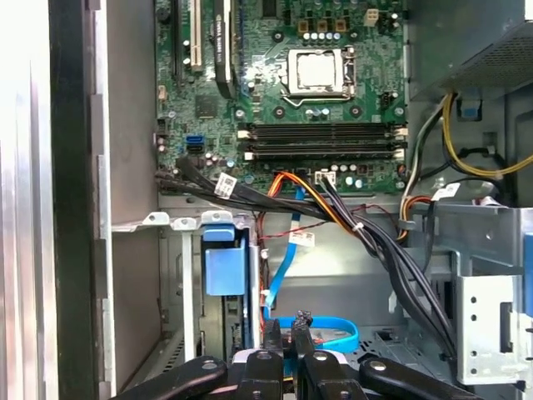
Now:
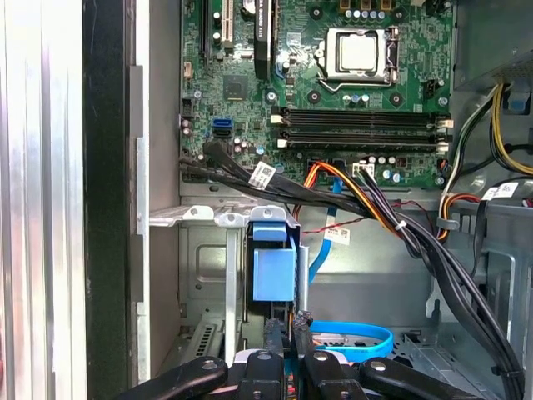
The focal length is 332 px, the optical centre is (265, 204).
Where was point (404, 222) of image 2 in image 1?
[361, 224]
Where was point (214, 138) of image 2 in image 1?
[188, 154]
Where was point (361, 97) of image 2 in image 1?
[321, 111]
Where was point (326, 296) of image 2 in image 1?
[300, 297]
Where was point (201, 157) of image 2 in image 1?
[176, 171]
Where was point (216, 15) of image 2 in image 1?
[185, 43]
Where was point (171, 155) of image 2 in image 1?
[146, 170]
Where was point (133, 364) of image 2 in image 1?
[100, 354]
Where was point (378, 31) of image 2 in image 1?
[335, 50]
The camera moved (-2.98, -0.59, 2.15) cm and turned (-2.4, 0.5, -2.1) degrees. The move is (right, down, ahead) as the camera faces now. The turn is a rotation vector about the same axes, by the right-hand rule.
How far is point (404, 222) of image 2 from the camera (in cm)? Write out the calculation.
In image 1: (361, 224)
Lens distortion: small
With the camera's turn undone = (361, 224) rotated by (2.4, -0.5, 2.1) degrees = (357, 213)
Shift in x = 357 − 404 = -47 px
Pixels from centre = 357 − 265 = 92 px
Depth = (focal length × move right − pixels from centre × move ahead) / shift = (332 × (-2.98) − 92 × 2.15) / (-47) = (-989.36 − 197.8) / (-47) = -1187.16 / (-47) = 25.3 cm
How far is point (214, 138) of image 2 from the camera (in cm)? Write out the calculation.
In image 1: (188, 154)
Lens distortion: small
With the camera's turn undone = (188, 154) rotated by (2.4, -0.5, 2.1) degrees = (187, 137)
Shift in x = 187 − 214 = -27 px
Pixels from centre = 187 − 265 = -78 px
Depth = (focal length × move right − pixels from centre × move ahead) / shift = (332 × (-2.98) − (-78) × 2.15) / (-27) = (-989.36 − (-167.7)) / (-27) = -821.66 / (-27) = 30.4 cm
